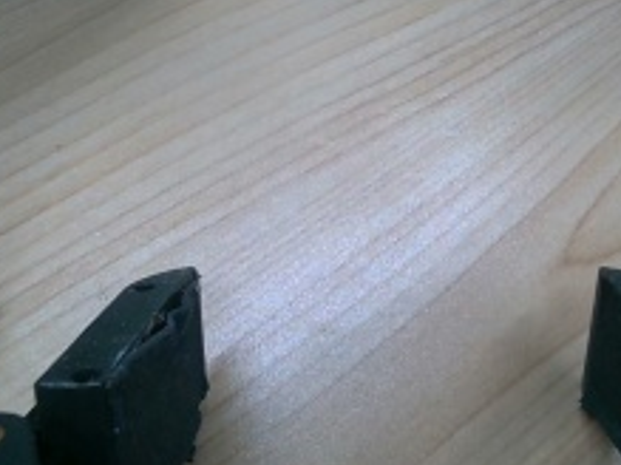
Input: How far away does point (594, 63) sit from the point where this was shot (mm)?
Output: 146 mm.
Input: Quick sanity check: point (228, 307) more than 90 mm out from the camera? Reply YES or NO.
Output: YES.
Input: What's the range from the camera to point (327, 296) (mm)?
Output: 114 mm.
